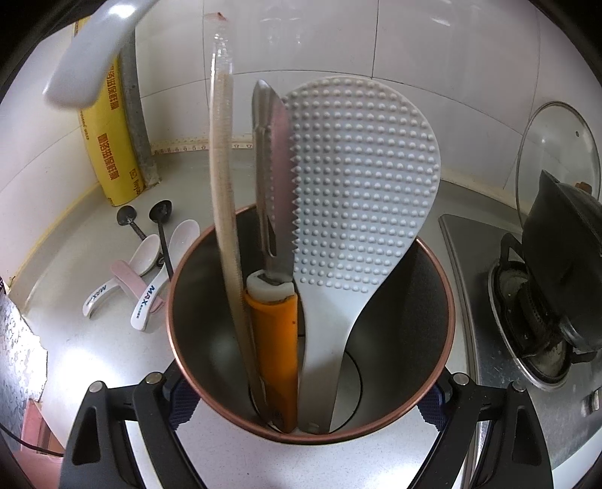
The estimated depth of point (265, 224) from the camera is 80 millimetres.
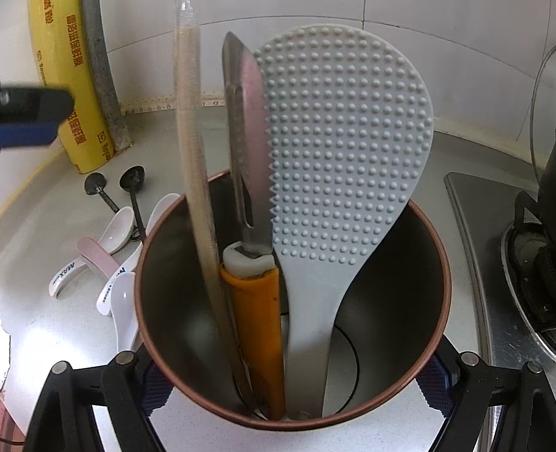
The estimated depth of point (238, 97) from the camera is 66 millimetres.
